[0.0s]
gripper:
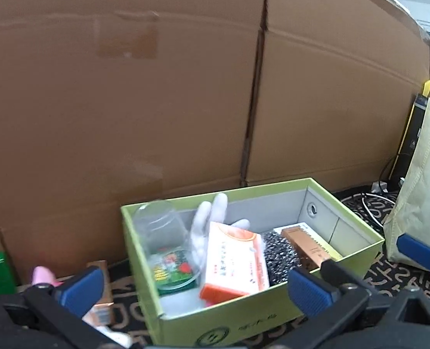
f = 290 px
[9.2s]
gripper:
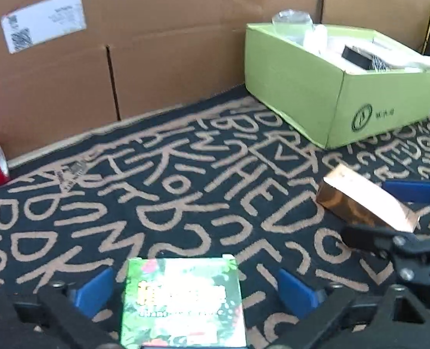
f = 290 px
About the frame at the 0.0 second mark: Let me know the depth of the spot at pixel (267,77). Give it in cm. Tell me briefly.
37.5 cm from the camera.
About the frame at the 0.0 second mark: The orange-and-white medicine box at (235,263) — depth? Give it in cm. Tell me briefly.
Around 29.0 cm.
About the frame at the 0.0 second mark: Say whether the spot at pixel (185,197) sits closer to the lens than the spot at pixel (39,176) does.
Nope.
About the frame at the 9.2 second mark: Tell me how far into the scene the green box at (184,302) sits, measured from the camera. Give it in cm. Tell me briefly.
About 12.8 cm from the camera.
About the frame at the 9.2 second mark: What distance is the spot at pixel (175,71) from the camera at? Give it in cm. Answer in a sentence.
I'd say 33.3 cm.
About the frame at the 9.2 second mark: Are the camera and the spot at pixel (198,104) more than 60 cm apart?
Nope.
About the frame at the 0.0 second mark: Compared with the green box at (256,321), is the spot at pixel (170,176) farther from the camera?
Yep.
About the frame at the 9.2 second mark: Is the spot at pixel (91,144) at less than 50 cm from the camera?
Yep.
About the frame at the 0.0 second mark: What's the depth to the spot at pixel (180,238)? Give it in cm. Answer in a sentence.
Its depth is about 36.6 cm.
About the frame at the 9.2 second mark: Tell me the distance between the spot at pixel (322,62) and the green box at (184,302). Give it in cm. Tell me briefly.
Looks like 22.8 cm.
